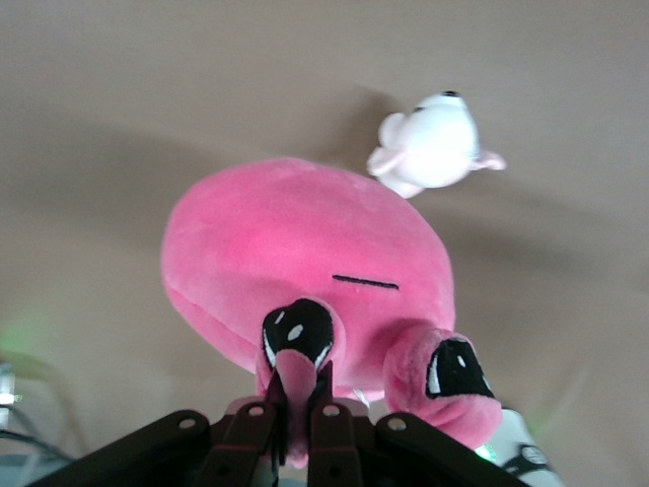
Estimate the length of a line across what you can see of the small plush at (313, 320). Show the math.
Real size ~ 12.3 cm
Opposite edges: (222, 353), (450, 273)
Apparent size = sqrt((450 - 222)**2 + (353 - 273)**2) = 242 px
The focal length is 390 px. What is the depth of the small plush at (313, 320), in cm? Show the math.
Depth = focal length * real size / apparent size = 390 * 12.3 / 242 = 19.8 cm
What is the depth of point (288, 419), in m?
0.13
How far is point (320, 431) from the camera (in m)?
0.11
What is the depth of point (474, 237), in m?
0.69
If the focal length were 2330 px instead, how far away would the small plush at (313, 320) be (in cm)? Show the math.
Depth = focal length * real size / apparent size = 2330 * 12.3 / 242 = 118.4 cm
